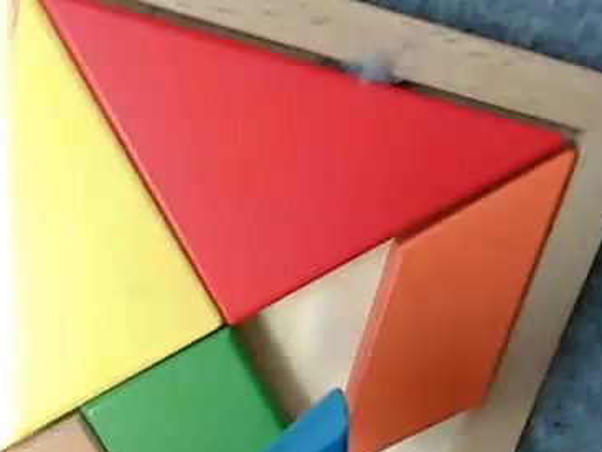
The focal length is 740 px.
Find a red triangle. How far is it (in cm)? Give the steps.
Position in the image: (282, 165)
Edges: (229, 320), (304, 61)
Span in the image = √((304 - 229)² + (320 - 61)²) = 270 px
True span ≈ 4.9 cm
Distance from the camera = focal length · true span / span in the image = 740 · 4.9 / 270 = 13.4 cm
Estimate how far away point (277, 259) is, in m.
0.141
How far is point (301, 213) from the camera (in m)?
0.137
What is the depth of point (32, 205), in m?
0.142
